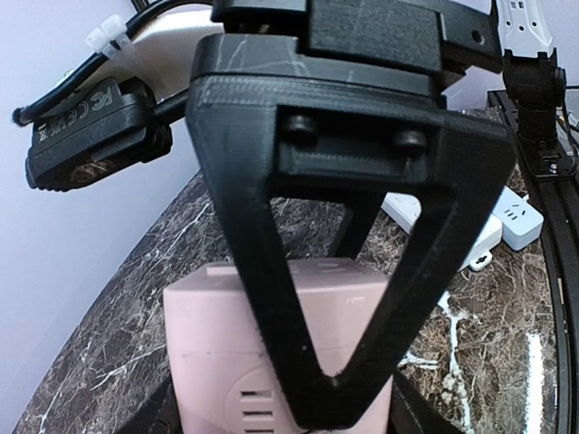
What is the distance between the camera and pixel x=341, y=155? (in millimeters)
59 millimeters

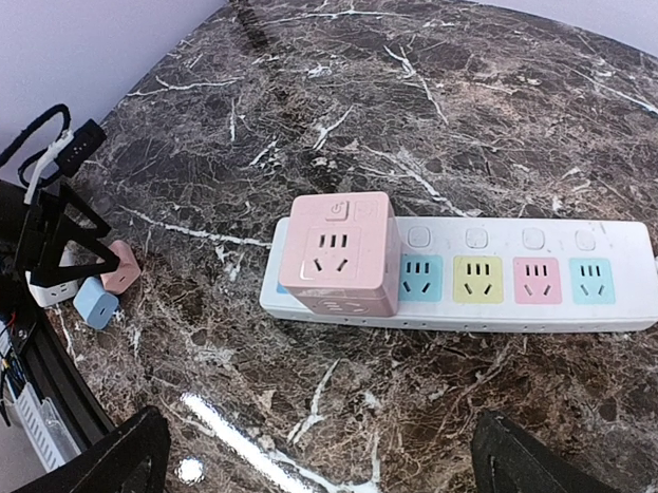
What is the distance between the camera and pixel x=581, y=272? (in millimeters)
206 millimeters

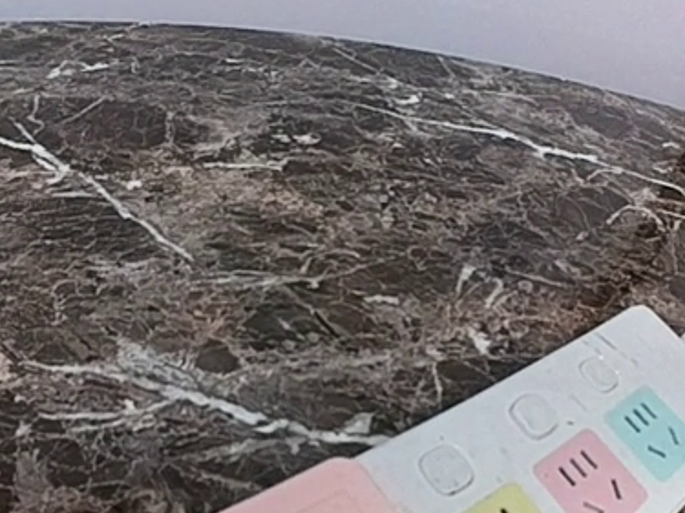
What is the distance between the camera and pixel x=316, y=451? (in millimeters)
212 millimeters

